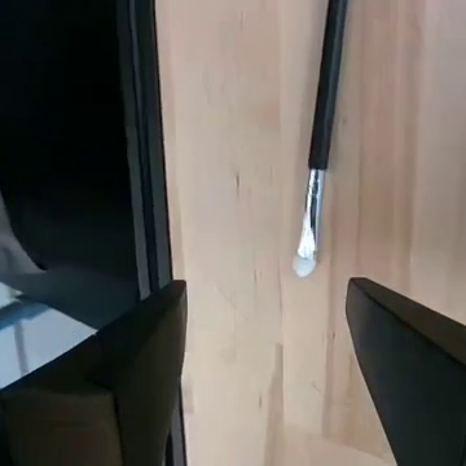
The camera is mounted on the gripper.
would 20 cm of forward travel leave the gripper short of the black frame rail near (141, 143)
=> No
How much up-down offset separates the black frame rail near (141, 143) from the TCP's approach line in the tool frame (cm)? Tell me briefly.
=> Estimate: 2.8 cm up.
Gripper needs to go left or right to reach the black frame rail near (141, 143)? Tell me briefly.
=> left
